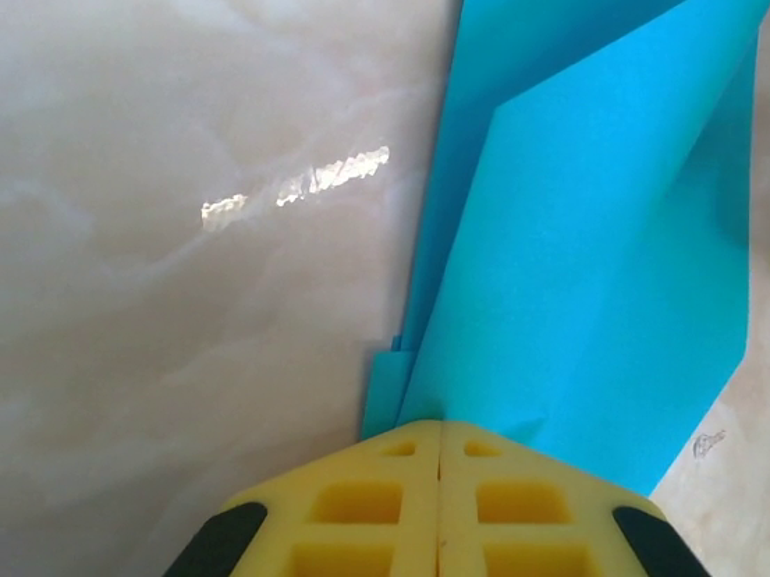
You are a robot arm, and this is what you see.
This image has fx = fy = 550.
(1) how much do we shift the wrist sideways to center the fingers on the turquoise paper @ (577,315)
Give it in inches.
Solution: My estimate is 1.0 in to the right.
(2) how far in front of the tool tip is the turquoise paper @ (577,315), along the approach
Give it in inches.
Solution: That'd be 0.7 in.
